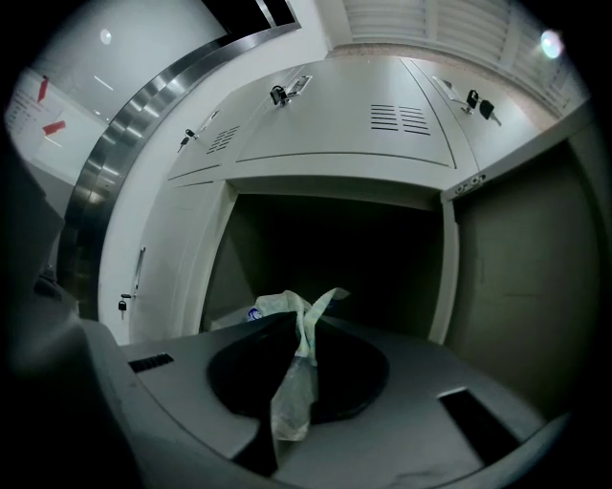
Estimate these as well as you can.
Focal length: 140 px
From the lens, the keyed door located at (382, 119) is about 0.125 m away.
Between the spot at pixel (189, 234) and the spot at pixel (337, 324), the one lying at greater depth is the spot at pixel (189, 234).
Relative to the camera, the spot at pixel (419, 202) sits at a depth of 0.110 m.
The camera's distance to the spot at pixel (319, 190) comes out to 0.144 m.
The range from the camera to the spot at pixel (224, 311) is 0.240 m.
In camera coordinates, the spot at pixel (265, 112) has a depth of 0.203 m.
The spot at pixel (329, 163) appears at a camera distance of 0.130 m.
